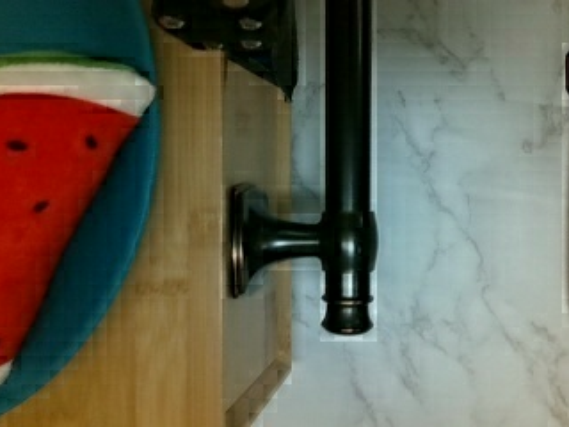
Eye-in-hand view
By my estimate, the handle seen at x=347, y=161 is 0.244 meters from the camera.
As the crow flies, the handle seen at x=347, y=161 to point x=544, y=153 is 0.138 meters.
Between point x=196, y=157 and point x=152, y=269, the distance is 0.048 meters.
